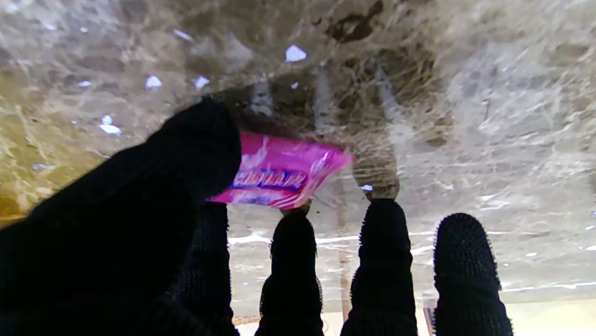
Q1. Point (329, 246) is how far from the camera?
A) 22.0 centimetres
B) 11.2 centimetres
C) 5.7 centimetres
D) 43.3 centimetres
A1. A

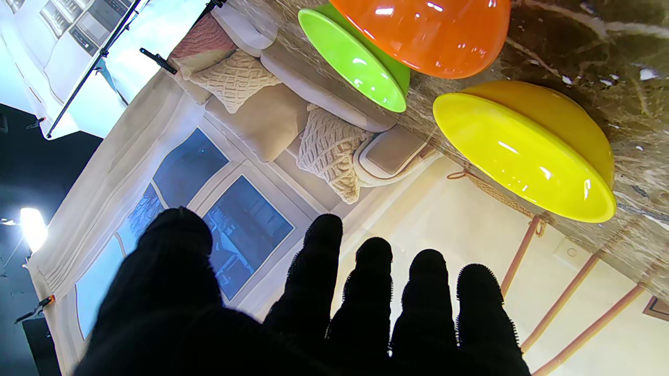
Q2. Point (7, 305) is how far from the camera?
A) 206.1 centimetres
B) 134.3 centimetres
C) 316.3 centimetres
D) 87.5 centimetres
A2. A

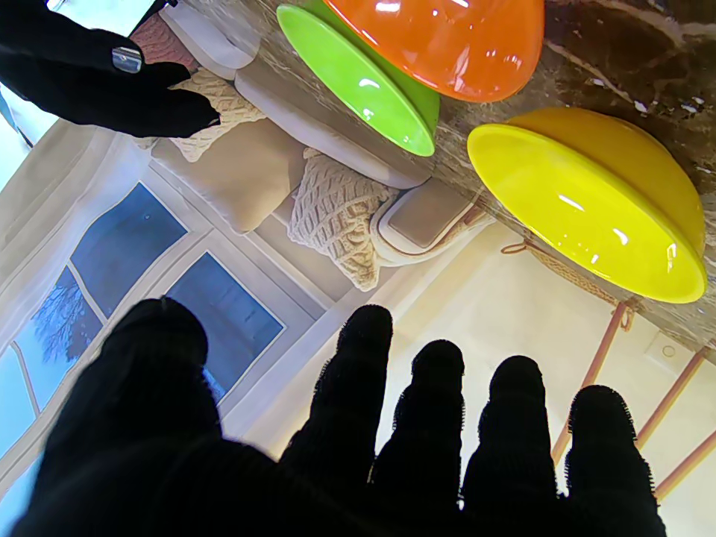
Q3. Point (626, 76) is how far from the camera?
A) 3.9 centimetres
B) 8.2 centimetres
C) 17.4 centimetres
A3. C

